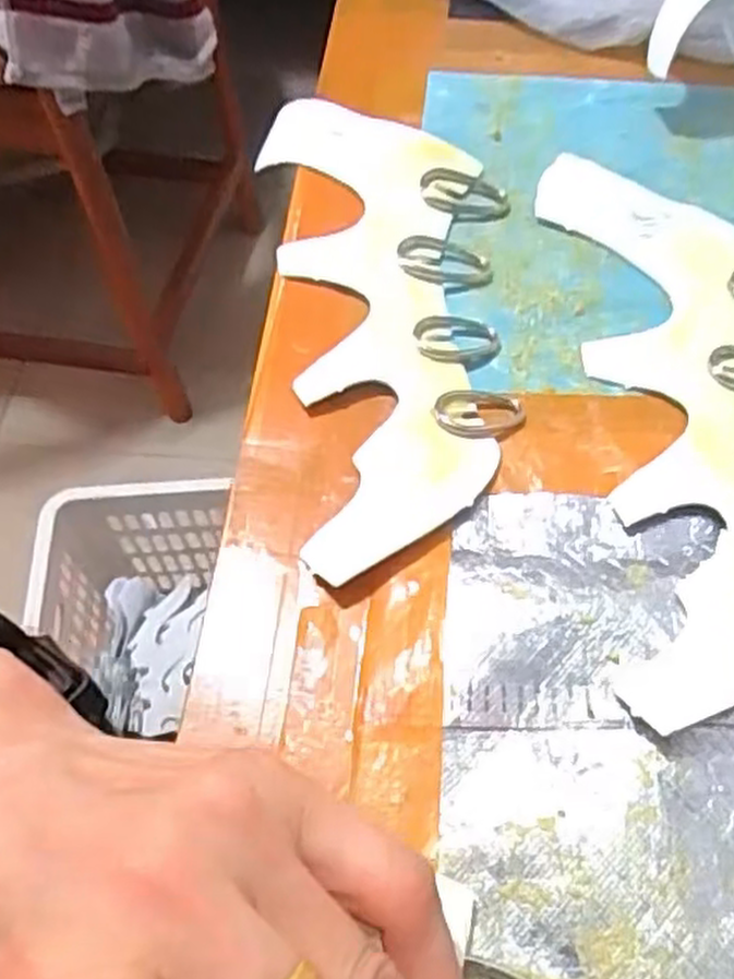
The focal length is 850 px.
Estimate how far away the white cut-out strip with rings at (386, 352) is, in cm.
29.4
